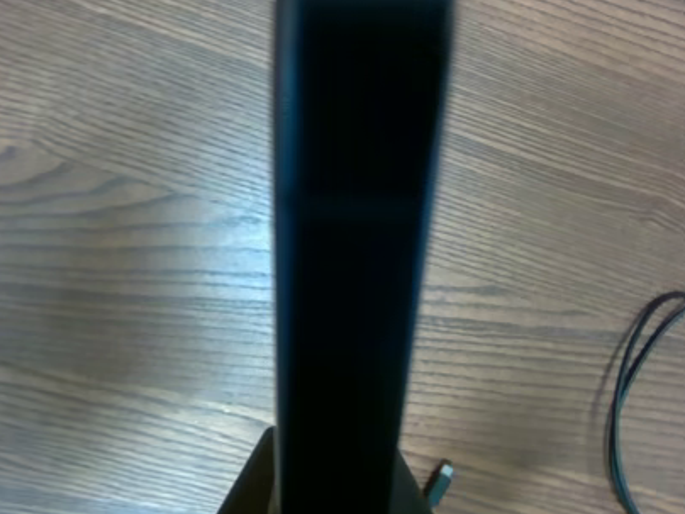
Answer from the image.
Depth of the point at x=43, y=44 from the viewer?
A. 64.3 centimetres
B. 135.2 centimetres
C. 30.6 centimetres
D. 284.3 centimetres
C. 30.6 centimetres

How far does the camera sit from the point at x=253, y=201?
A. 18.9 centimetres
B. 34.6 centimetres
B. 34.6 centimetres

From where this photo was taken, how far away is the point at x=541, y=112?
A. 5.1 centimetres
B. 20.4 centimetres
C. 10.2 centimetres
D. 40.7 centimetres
D. 40.7 centimetres

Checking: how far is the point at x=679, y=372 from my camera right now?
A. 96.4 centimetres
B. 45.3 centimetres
B. 45.3 centimetres

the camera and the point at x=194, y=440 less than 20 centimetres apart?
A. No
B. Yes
A. No

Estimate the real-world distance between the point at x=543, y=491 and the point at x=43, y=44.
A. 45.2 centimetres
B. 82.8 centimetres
A. 45.2 centimetres

